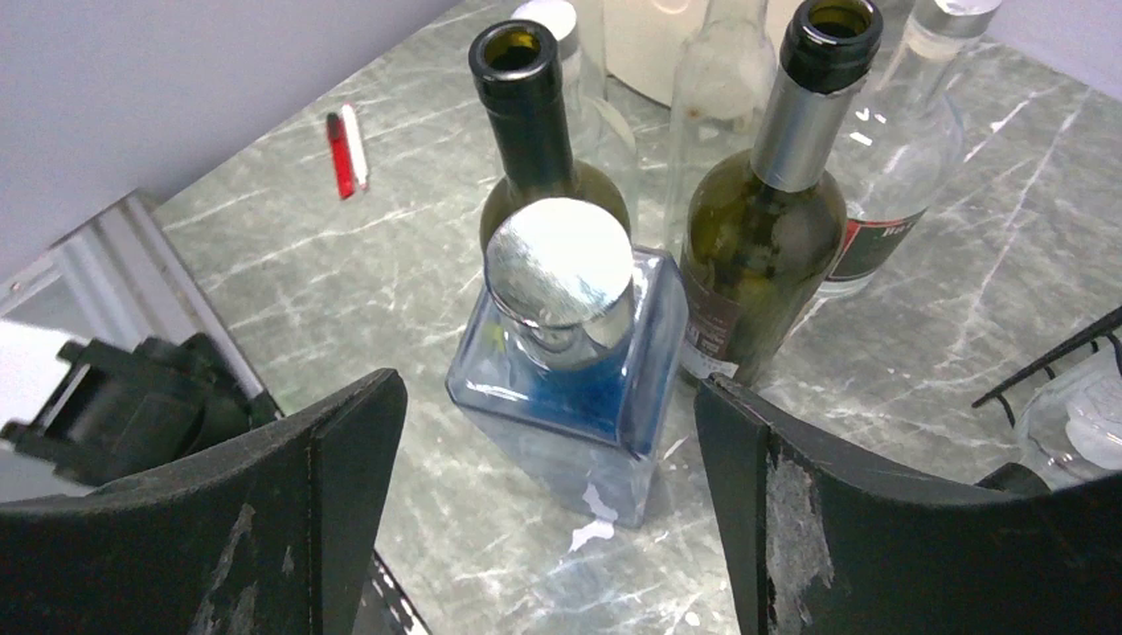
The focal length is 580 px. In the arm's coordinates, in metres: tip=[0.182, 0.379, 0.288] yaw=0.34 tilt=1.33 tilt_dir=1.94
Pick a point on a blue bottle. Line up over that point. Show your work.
Blue bottle: at (566, 356)
Where the gripper would land: (549, 386)
Gap right in the picture: about 0.006 m
Gap up in the picture: about 0.003 m
Picture right, in the arm's axes = (cos(yaw), sin(yaw)) = (cos(0.34), sin(0.34)) = (0.943, 0.333)
Picture up, in the arm's axes = (-sin(yaw), cos(yaw)) = (-0.333, 0.943)
Move = gap right * picture right + gap up * picture up = 0.006 * (0.943, 0.333) + 0.003 * (-0.333, 0.943) = (0.005, 0.005) m
Goal = tip + move = (0.182, 0.379) + (0.005, 0.005) = (0.187, 0.384) m
Distance to move = sqrt(0.005^2 + 0.005^2) = 0.007 m
Lined up already (within 0.02 m)? 0.007 < 0.02, so yes
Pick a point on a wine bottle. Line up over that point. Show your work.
Wine bottle: at (765, 224)
Where the gripper would land: (549, 386)
Gap right in the picture: about 0.082 m
Gap up in the picture: about 0.097 m
Picture right, in the arm's axes = (cos(yaw), sin(yaw)) = (cos(0.34), sin(0.34)) = (0.943, 0.333)
Picture up, in the arm's axes = (-sin(yaw), cos(yaw)) = (-0.333, 0.943)
Move = gap right * picture right + gap up * picture up = 0.082 * (0.943, 0.333) + 0.097 * (-0.333, 0.943) = (0.045, 0.119) m
Goal = tip + move = (0.182, 0.379) + (0.045, 0.119) = (0.227, 0.498) m
Distance to move = sqrt(0.045^2 + 0.119^2) = 0.127 m
Lined up already (within 0.02 m)? 0.127 >= 0.02, so no
